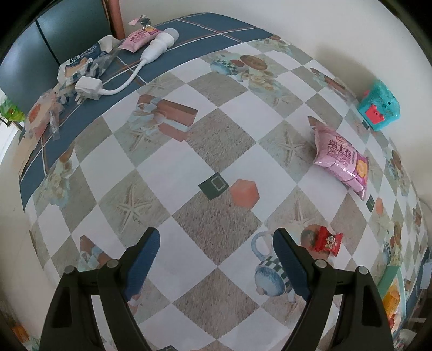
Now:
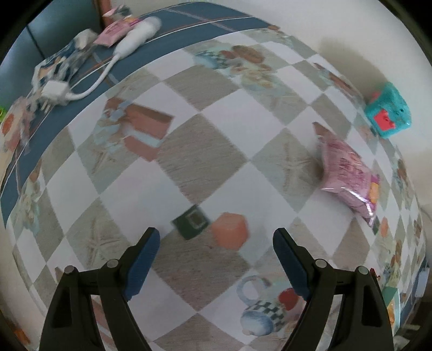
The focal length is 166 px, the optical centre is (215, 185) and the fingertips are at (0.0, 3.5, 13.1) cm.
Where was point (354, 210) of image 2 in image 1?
[346, 184]
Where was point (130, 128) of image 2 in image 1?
[162, 117]
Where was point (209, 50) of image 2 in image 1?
[221, 59]
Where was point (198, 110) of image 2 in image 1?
[217, 106]
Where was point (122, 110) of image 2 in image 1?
[154, 104]
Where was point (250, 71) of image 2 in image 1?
[255, 76]
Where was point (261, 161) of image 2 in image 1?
[266, 143]
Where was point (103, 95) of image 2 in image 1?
[135, 92]
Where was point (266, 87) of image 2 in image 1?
[269, 90]
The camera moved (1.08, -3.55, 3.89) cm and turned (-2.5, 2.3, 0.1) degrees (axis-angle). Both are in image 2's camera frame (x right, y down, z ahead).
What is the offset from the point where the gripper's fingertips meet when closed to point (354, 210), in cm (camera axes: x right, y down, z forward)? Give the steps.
Match in image 1: (346, 184)
Lens distortion: too large to triangulate
Estimated depth: about 14.3 cm
Right of the camera: about 16.4 cm
Down from the camera: about 2.9 cm
From the fingertips = (right, down, depth) - fingertips = (16.4, 2.9, 14.3) - (0.0, 3.5, 13.1) = (16.4, -0.6, 1.2) cm
If I closed now, would that point be between the fingertips? no
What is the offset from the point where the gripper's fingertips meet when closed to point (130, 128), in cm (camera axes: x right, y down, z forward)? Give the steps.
Match in image 1: (162, 117)
Lens distortion: too large to triangulate
Estimated depth: about 13.9 cm
Right of the camera: about -8.2 cm
Down from the camera: about -5.5 cm
From the fingertips = (right, down, depth) - fingertips = (-8.2, -5.5, 13.9) - (0.0, 3.5, 13.1) = (-8.2, -9.0, 0.8) cm
If I closed now, would that point be between the fingertips? no
